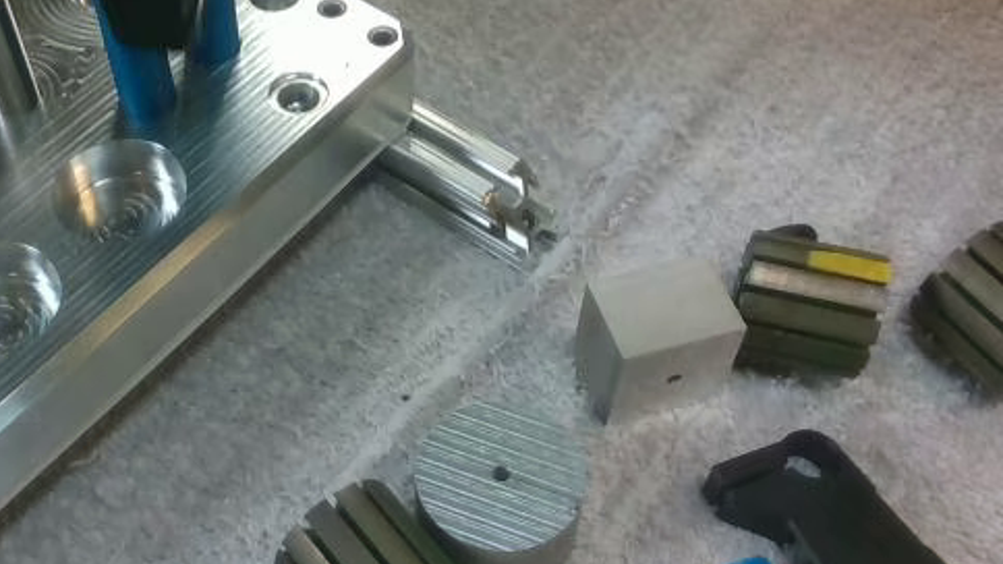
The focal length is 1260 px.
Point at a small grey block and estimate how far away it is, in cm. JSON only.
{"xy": [660, 336], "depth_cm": 36.3}
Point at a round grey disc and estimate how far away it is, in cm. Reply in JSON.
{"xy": [498, 471], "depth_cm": 35.0}
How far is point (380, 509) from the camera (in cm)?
33.8
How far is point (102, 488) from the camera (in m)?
0.38
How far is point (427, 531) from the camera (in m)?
0.35
